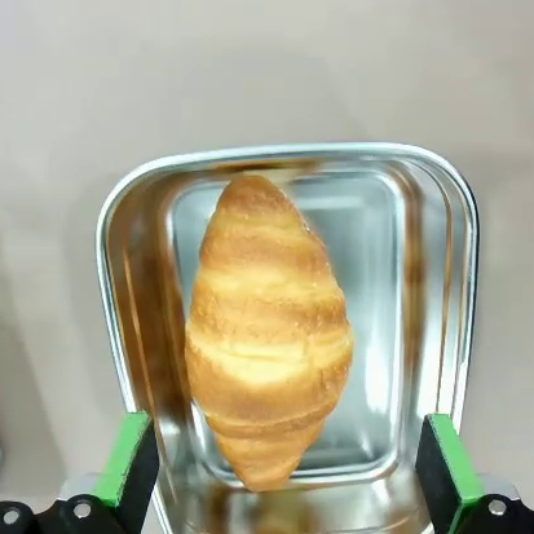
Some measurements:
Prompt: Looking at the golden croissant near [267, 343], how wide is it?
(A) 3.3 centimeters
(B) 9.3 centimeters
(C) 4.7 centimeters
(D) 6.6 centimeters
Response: D

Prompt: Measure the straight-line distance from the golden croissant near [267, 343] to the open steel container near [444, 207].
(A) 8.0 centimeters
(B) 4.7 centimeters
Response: A

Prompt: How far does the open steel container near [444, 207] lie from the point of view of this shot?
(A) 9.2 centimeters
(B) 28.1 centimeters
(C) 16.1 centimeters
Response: C

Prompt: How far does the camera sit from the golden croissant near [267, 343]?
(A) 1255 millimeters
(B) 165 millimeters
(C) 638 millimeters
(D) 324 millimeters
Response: B

